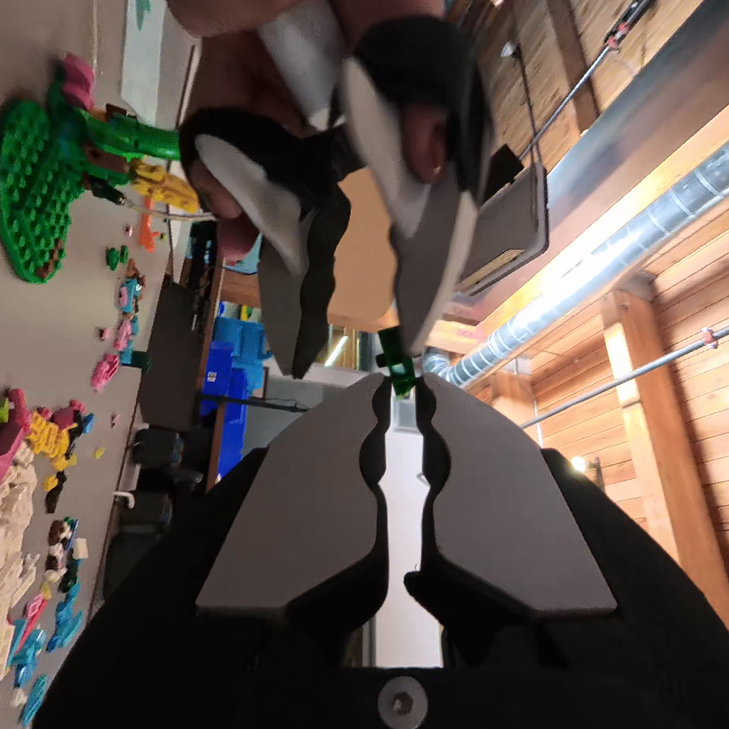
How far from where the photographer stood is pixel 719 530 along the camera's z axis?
6.916 ft

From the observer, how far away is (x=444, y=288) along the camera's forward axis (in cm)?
13.0

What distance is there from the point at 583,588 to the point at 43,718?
0.074 metres

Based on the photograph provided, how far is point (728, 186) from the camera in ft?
5.844

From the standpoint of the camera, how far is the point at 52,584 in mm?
325

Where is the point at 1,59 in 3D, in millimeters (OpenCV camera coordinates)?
(-130, -109, 185)

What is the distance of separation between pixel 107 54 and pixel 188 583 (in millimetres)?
342

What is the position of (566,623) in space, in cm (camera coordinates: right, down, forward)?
(2.9, 3.8, 5.6)

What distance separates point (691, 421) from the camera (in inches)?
93.68

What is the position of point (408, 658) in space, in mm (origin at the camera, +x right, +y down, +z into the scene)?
(420, 2696, 3622)

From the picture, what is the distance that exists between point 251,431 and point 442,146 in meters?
3.987

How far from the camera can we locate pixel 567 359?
345.7 centimetres

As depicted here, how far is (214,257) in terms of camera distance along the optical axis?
224.8 centimetres

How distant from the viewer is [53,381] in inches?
10.95

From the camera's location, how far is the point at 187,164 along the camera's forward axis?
0.141m
